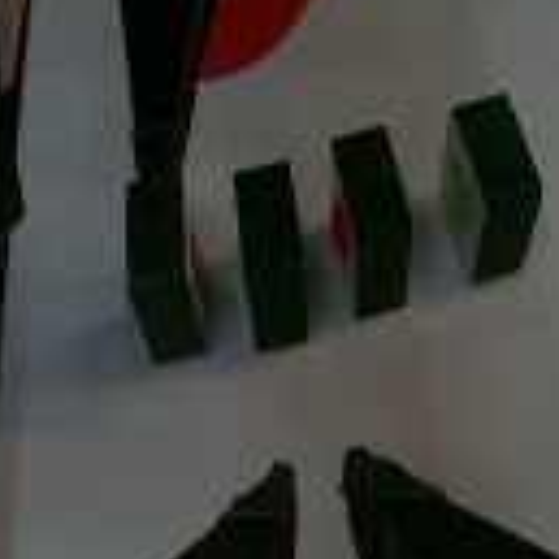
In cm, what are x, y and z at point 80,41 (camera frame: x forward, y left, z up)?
(31.2, 8.9, 7.9)

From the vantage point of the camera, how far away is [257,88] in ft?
0.948

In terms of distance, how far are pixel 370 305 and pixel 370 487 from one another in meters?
0.113

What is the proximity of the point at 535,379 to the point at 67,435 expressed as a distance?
159 millimetres

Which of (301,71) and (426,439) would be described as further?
(301,71)

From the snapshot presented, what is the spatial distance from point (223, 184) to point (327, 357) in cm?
7.2

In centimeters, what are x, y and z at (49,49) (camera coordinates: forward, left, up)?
(31.2, 10.2, 7.6)

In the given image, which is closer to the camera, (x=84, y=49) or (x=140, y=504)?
(x=140, y=504)

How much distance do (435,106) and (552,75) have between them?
0.050m

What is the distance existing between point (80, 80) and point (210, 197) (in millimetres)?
80

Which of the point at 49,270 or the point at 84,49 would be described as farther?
the point at 84,49

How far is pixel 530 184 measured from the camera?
0.207 metres

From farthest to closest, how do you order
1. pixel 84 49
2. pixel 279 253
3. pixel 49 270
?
pixel 84 49 > pixel 49 270 > pixel 279 253

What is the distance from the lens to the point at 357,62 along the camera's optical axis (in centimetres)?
28.9

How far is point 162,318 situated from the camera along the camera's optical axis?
0.721 feet

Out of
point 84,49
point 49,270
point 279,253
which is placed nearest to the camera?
point 279,253

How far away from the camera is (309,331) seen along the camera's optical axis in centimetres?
23.6

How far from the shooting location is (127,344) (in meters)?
0.242

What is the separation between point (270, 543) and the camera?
100mm

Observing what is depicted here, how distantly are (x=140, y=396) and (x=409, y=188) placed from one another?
0.116 meters

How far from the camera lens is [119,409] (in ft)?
0.759

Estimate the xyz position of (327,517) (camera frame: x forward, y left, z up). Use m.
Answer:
(0.206, -0.015, -0.056)

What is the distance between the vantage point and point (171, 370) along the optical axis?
0.235 meters
